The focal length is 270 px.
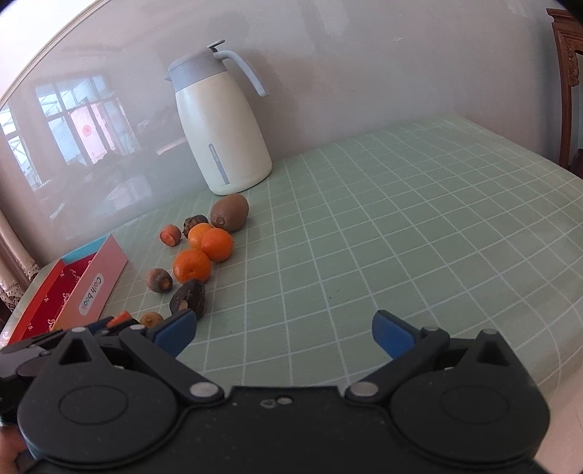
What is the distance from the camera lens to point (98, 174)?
1.638 feet

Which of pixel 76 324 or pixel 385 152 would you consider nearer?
pixel 76 324

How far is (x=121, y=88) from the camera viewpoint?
40.6cm

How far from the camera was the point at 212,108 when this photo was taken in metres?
0.365

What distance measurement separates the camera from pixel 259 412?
0.050m

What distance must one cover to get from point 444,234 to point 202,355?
24.2cm

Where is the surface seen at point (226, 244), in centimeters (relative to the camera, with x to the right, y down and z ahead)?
(-6.5, -0.3, 29.2)

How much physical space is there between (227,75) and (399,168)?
11.86 inches

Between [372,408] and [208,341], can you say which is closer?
[372,408]

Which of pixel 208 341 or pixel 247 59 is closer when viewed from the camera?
pixel 208 341

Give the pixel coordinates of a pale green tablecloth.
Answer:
[400,226]

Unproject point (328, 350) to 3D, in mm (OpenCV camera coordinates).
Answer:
(29, 72, 177)

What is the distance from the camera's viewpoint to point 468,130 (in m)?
0.384

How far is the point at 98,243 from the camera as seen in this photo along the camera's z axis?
0.370 meters

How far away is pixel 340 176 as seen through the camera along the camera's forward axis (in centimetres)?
37.7

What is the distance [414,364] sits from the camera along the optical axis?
65 mm

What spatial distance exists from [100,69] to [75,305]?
472 mm

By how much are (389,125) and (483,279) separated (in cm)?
43.7
